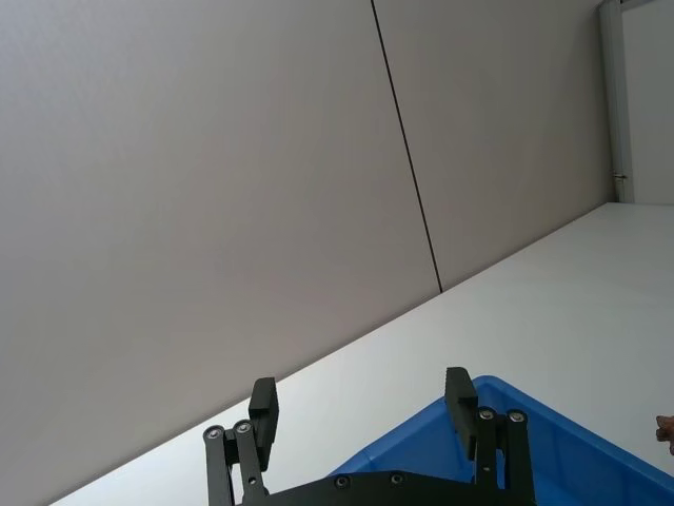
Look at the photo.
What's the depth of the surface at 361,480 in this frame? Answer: Roughly 12.6 centimetres from the viewpoint.
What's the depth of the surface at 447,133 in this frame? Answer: Roughly 61.7 centimetres from the viewpoint.
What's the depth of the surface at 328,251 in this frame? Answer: Roughly 56.2 centimetres from the viewpoint.
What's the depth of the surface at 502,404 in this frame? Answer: Roughly 32.9 centimetres from the viewpoint.
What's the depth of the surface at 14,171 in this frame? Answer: Roughly 39.7 centimetres from the viewpoint.
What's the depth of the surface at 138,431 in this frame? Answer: Roughly 48.3 centimetres from the viewpoint.
